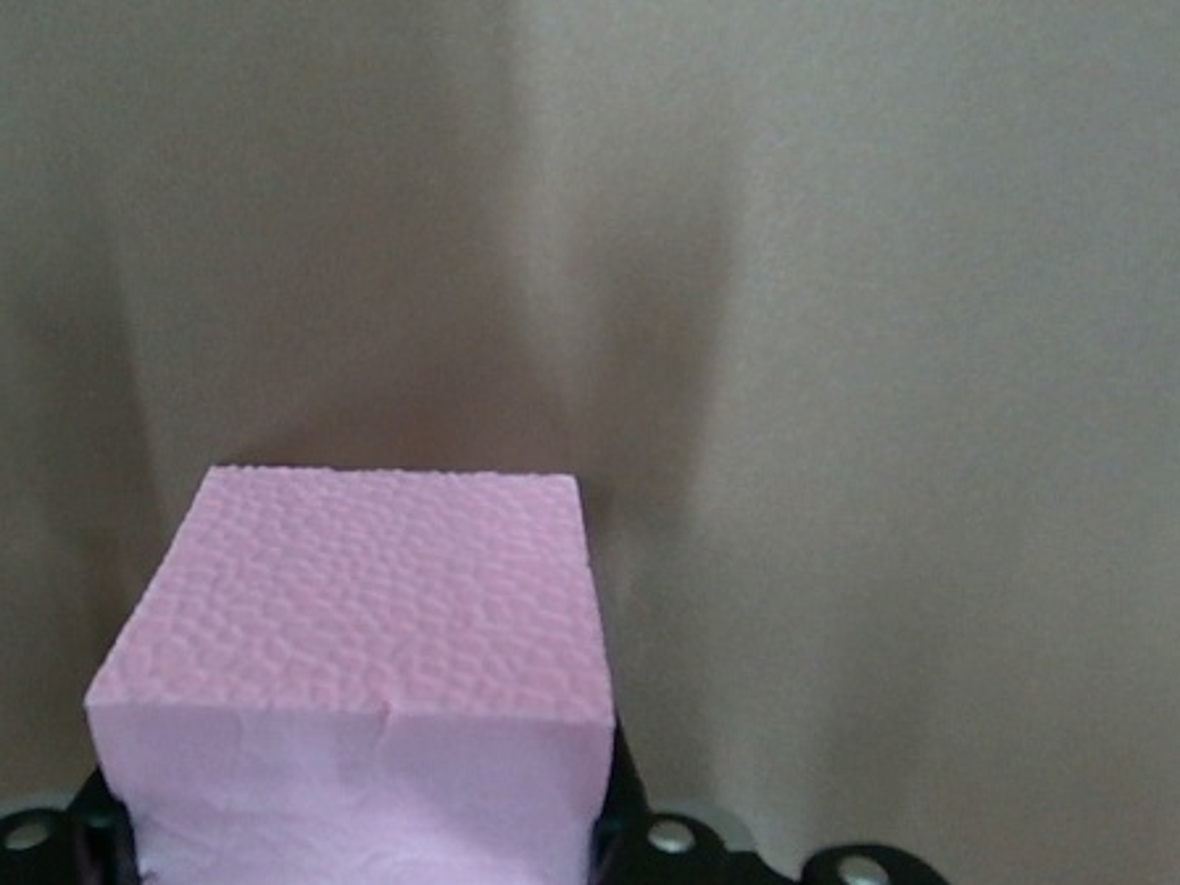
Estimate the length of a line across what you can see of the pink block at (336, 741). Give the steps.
Physical size: about 5.9 cm
Opposite edges: (96, 741), (609, 741)
Size in the image = 609 - 96 = 513 px
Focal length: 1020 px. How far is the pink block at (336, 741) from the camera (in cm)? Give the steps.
Depth = focal length * physical size / size in the image = 1020 * 5.9 / 513 = 11.7 cm
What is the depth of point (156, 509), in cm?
17.3
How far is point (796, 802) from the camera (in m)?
0.189
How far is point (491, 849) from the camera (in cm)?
12.1
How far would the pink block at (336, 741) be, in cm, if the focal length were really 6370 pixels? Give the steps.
Depth = focal length * physical size / size in the image = 6370 * 5.9 / 513 = 73.3 cm
